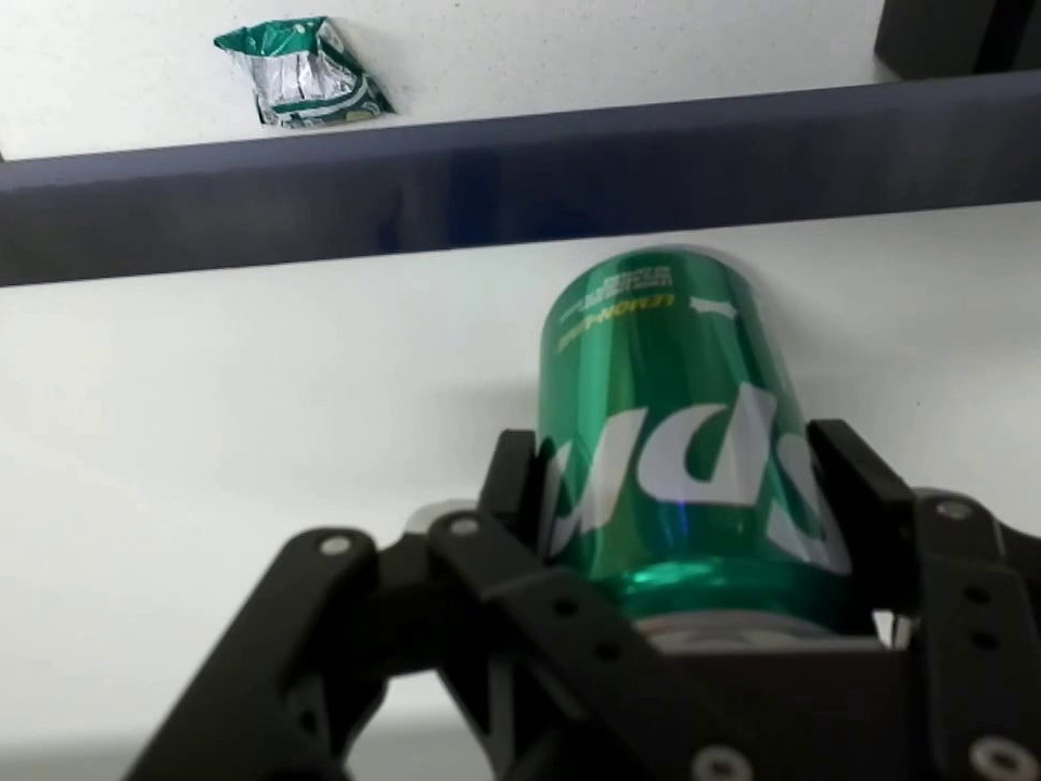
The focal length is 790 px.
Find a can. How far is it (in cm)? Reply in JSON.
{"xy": [688, 522], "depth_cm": 12.3}
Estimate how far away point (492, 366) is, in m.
0.205
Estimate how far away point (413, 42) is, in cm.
78.7
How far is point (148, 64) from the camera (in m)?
0.789
